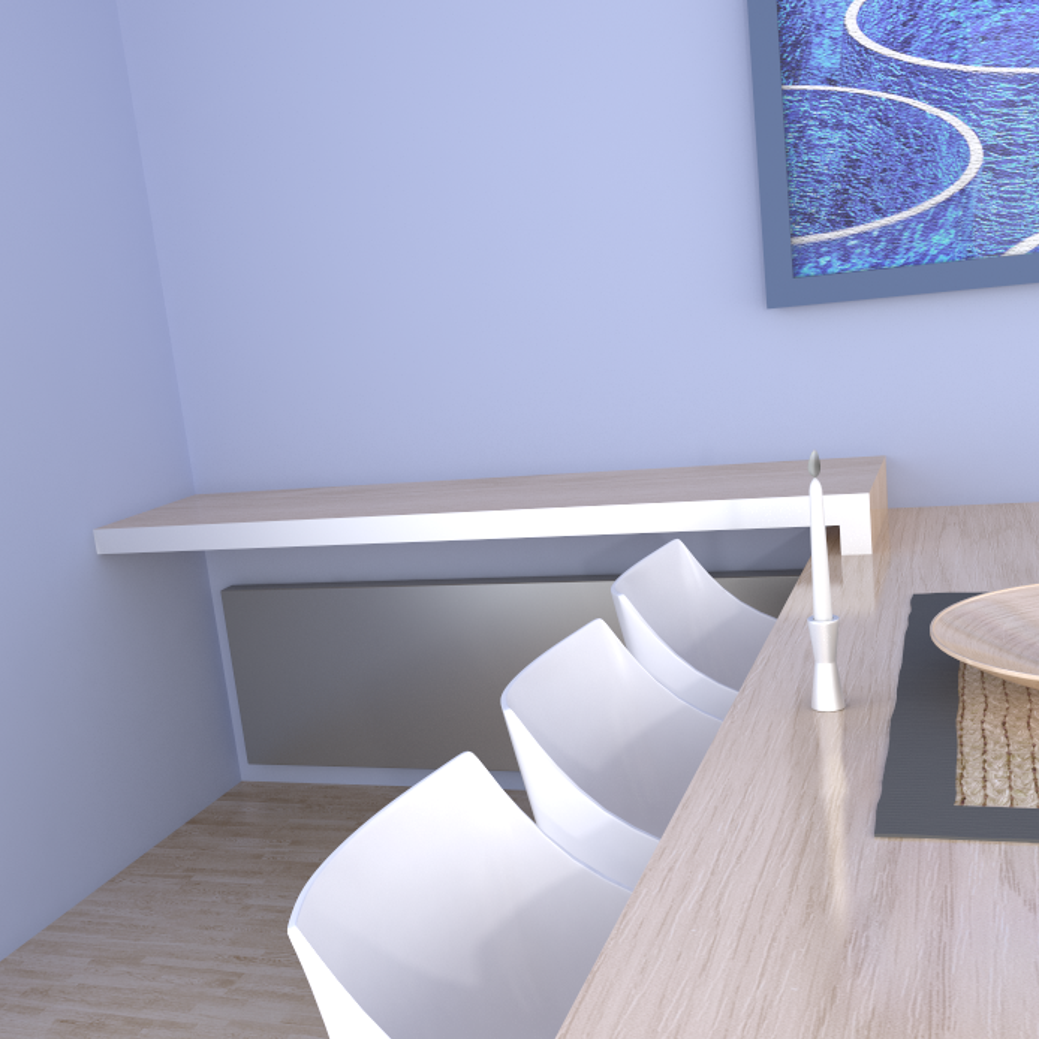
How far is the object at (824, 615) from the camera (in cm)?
174.4
